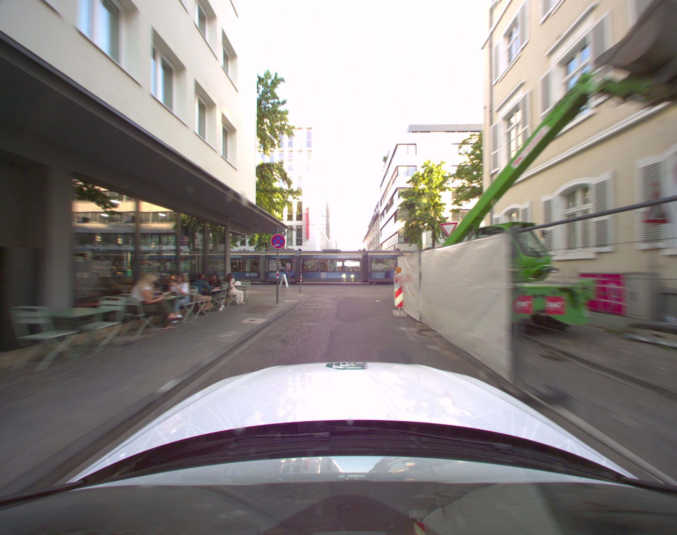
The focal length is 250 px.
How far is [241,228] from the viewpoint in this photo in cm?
1161

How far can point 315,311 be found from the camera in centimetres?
935

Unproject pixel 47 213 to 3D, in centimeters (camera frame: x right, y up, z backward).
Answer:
(-493, 87, -422)

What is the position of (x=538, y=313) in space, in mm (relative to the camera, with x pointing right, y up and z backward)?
(4248, -1013, -5507)

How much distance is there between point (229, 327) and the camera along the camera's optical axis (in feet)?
21.0

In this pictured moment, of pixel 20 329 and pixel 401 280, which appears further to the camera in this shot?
pixel 401 280

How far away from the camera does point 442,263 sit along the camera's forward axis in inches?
188

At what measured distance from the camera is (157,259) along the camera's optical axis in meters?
25.2

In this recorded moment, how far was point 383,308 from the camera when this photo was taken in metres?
9.94

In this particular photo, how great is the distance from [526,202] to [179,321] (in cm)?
1185

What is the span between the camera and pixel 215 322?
6.91 m

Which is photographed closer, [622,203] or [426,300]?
[426,300]

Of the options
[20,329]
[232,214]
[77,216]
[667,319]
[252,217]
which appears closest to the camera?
[20,329]

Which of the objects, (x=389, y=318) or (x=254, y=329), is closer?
(x=254, y=329)

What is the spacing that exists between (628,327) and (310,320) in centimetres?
758

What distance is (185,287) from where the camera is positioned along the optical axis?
21.8ft

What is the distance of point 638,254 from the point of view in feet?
19.0

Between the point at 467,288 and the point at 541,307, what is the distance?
9.70 feet

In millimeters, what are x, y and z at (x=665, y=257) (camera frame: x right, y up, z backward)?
(6786, 182, -5336)

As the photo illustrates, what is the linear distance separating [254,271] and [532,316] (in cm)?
2272

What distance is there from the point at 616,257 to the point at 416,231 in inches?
964

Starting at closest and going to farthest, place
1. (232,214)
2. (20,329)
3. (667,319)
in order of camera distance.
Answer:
(20,329)
(667,319)
(232,214)

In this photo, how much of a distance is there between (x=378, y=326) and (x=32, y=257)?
679cm
